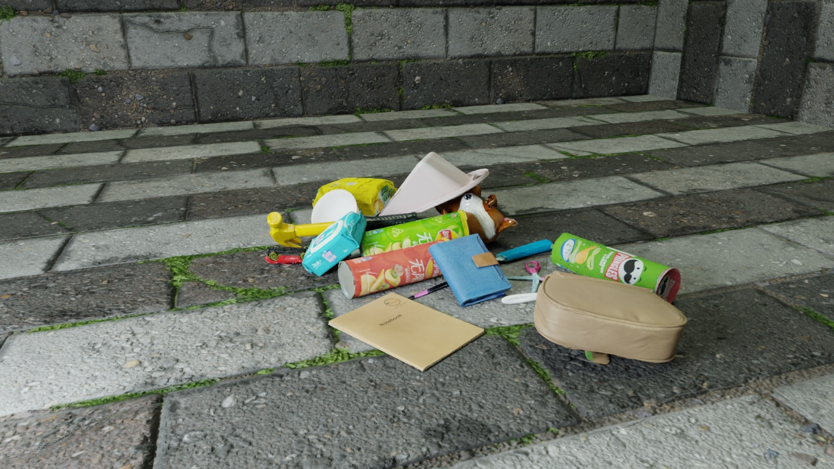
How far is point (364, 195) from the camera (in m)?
1.464
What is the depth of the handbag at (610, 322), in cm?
86.8
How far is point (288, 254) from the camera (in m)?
1.198
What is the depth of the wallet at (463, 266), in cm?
106.5
